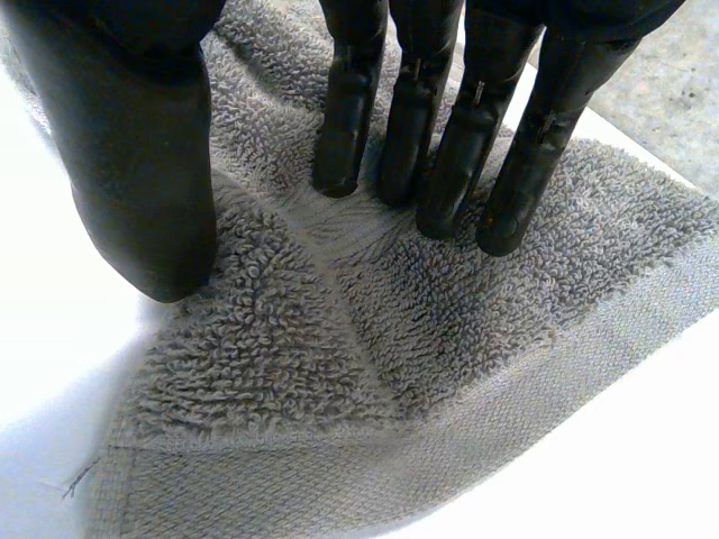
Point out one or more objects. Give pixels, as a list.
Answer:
- terry cloth (370, 336)

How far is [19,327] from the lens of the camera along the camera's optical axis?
26.4 cm

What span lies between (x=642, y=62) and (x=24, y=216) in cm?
69.5

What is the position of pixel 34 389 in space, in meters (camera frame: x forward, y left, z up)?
(0.250, 0.183, -0.070)

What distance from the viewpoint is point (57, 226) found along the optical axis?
0.994ft

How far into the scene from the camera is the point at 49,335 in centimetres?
26.7

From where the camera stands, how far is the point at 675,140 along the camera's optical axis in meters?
0.566

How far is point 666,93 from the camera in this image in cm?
56.0

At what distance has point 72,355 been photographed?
0.264 metres

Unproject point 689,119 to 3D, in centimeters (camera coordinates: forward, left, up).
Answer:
(55.2, -42.1, 18.5)

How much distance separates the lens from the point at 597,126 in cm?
58.6

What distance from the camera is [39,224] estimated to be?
0.300 m

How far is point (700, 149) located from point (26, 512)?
0.738 m

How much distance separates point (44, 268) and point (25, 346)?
0.053 meters
